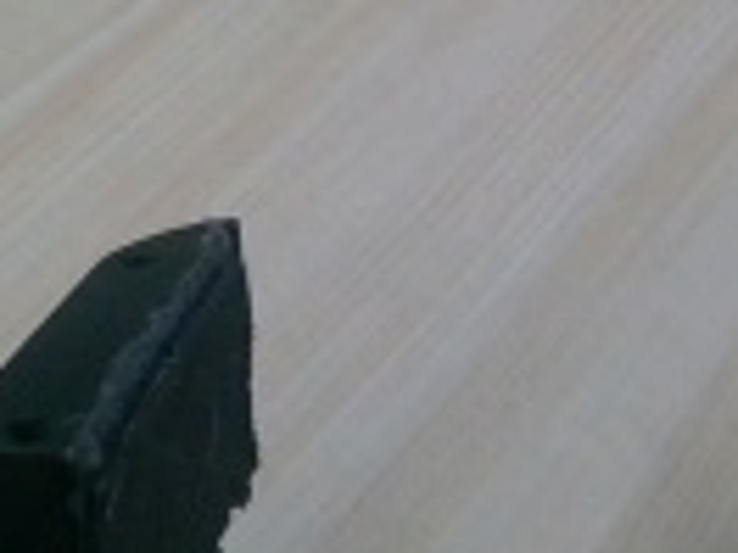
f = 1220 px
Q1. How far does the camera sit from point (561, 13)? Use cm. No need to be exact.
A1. Depth: 22cm.

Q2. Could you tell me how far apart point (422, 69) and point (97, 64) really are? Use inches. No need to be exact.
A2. Looks like 2in.

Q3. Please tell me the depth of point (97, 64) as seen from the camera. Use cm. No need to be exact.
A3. Approximately 22cm.

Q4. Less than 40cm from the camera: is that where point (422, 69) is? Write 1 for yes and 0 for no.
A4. 1

